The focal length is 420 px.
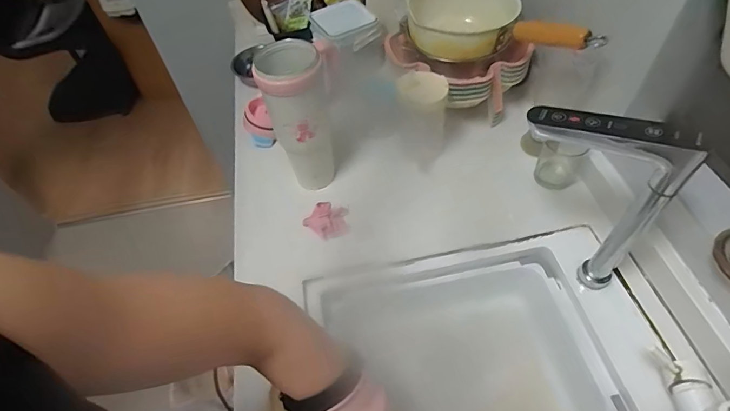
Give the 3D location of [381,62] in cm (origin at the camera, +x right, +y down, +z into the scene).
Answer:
(3.4, -29.7, 87.9)

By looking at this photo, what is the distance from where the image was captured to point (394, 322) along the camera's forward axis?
69.1 cm

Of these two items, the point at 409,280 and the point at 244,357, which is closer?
the point at 244,357

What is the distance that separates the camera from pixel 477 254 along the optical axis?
65.5cm

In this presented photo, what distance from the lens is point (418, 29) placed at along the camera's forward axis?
0.71 m

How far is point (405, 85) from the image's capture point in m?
0.67

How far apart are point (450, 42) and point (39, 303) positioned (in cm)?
65.9

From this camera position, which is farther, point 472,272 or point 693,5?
point 472,272

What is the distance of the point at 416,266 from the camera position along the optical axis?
650mm

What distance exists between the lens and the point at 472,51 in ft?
2.30

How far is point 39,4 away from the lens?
2.03 meters

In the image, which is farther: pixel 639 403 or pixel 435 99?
pixel 435 99

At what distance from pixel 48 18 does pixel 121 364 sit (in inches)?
96.33

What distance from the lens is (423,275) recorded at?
653mm

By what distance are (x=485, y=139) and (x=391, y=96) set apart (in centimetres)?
22.1

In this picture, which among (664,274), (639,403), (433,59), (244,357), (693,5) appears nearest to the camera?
(244,357)

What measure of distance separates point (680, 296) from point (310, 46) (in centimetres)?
60.5

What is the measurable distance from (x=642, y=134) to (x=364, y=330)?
0.47 metres

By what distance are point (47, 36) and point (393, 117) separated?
2067 mm

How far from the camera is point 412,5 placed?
781mm

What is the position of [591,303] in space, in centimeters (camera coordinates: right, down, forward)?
(32.4, 14.0, 60.5)

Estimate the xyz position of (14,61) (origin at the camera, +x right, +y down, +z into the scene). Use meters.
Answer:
(-1.589, -0.651, 1.918)

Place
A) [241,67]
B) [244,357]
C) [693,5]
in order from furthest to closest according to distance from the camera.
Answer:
[241,67] → [693,5] → [244,357]
